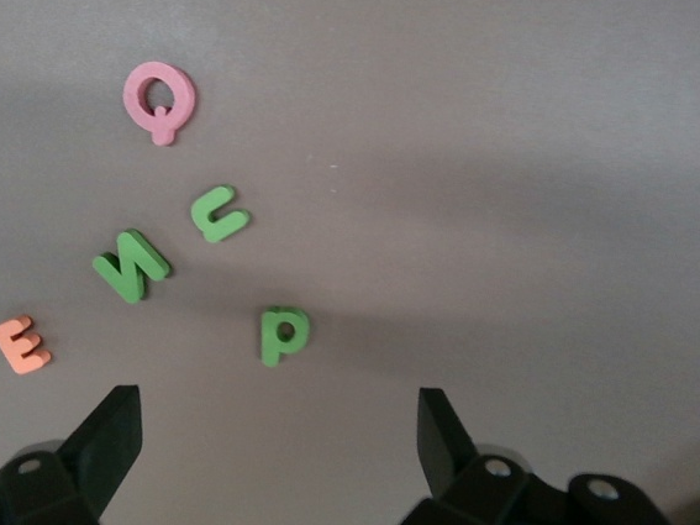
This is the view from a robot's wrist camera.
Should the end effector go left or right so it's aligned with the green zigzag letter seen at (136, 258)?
left
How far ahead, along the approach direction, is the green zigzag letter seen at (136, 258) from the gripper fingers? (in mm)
about 90 mm
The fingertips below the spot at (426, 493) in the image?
no
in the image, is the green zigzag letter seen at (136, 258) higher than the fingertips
yes
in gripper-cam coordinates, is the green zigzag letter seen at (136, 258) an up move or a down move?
up
